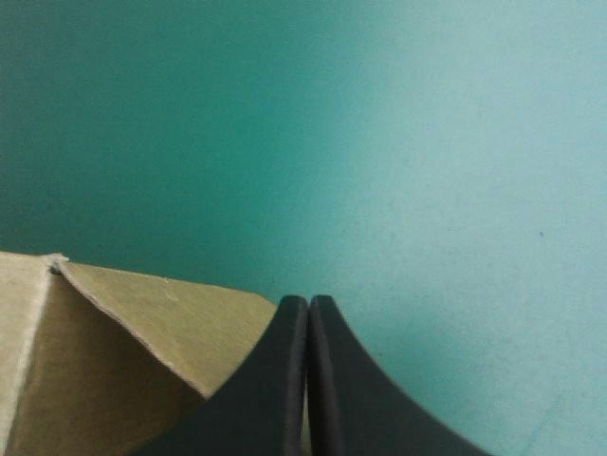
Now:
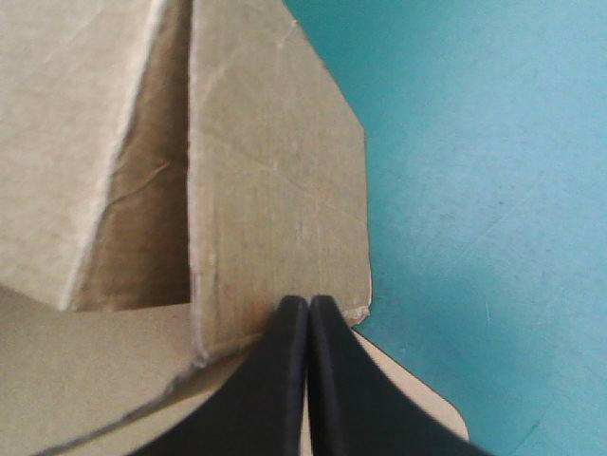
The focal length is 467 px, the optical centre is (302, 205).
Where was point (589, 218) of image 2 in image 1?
[451, 360]
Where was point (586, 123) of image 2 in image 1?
[435, 277]
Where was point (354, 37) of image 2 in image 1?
[239, 216]
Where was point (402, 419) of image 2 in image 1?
on the gripper
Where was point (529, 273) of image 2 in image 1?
hidden
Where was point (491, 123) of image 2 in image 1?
[361, 282]
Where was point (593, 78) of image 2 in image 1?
[433, 238]
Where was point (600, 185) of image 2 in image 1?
[454, 330]
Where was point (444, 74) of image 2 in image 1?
[317, 243]
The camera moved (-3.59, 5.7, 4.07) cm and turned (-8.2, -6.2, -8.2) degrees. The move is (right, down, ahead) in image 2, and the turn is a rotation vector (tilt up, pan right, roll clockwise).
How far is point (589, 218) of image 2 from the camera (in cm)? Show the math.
Match in image 1: (451, 360)
Lens distortion: small
Without the rotation = (451, 360) rotated by (8.2, 6.2, 8.2) degrees = (482, 316)
Disparity in x = 482 - 589 = -107 px
Pixels from centre = 482 - 302 = 180 px
Depth = (focal length * move right - pixels from centre * move ahead) / disparity = (467 * (-3.59) - 180 * 4.07) / (-107) = (-1676.53 - 732.6) / (-107) = -2409.13 / (-107) = 22.5 cm
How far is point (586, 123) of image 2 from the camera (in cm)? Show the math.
Match in image 1: (435, 277)
Lens distortion: small
Without the rotation = (435, 277) rotated by (8.2, 6.2, 8.2) degrees = (482, 233)
Disparity in y = 233 - 123 = 110 px
Pixels from centre = 233 - 205 = 28 px
Depth = (focal length * move down - pixels from centre * move ahead) / disparity = (467 * 5.7 - 28 * 4.07) / 110 = (2661.9 - 113.96) / 110 = 2547.94 / 110 = 23.2 cm
